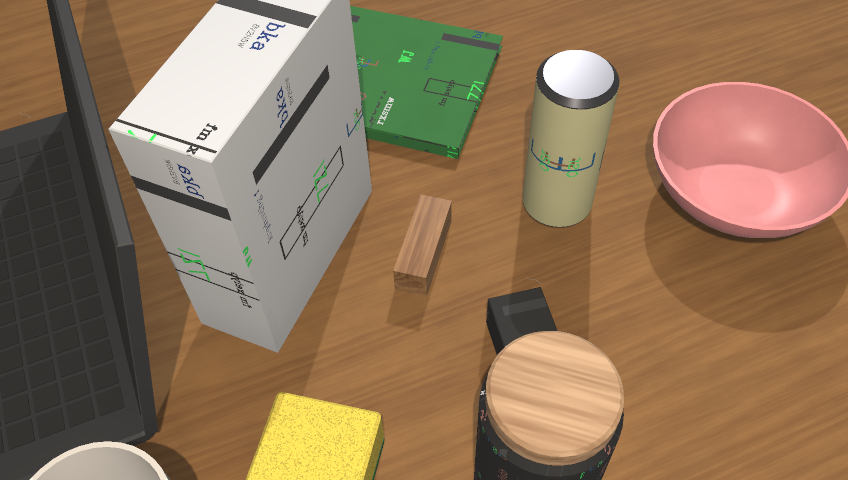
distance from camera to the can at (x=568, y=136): 21.7 inches
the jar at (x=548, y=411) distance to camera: 15.7 inches
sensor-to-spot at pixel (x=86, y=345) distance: 22.6 inches
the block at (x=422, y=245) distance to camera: 23.7 inches
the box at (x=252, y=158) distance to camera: 18.0 inches
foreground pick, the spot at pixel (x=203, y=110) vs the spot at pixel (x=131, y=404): the spot at pixel (x=203, y=110)
